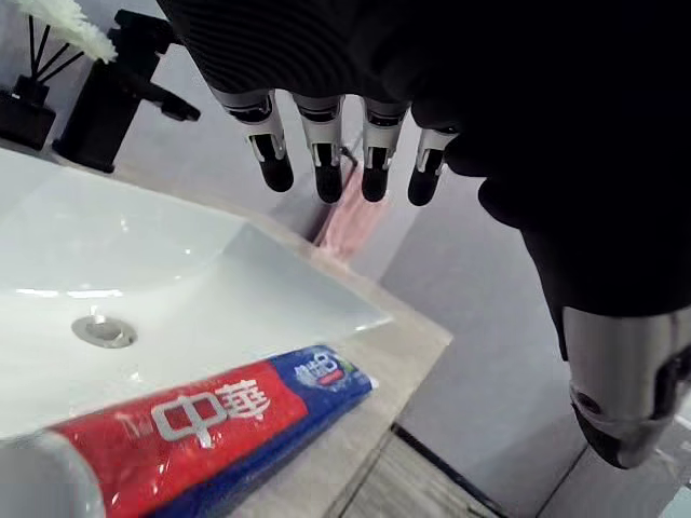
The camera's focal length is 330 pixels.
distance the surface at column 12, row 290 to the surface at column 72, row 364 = 0.09 m.
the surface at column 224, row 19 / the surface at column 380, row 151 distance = 0.11 m.
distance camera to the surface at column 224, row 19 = 0.06 m.
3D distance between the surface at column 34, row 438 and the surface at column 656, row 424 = 0.17 m.
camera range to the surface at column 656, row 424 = 0.08 m.
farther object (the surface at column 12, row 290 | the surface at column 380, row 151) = The surface at column 12, row 290.
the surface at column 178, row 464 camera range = 0.10 m.
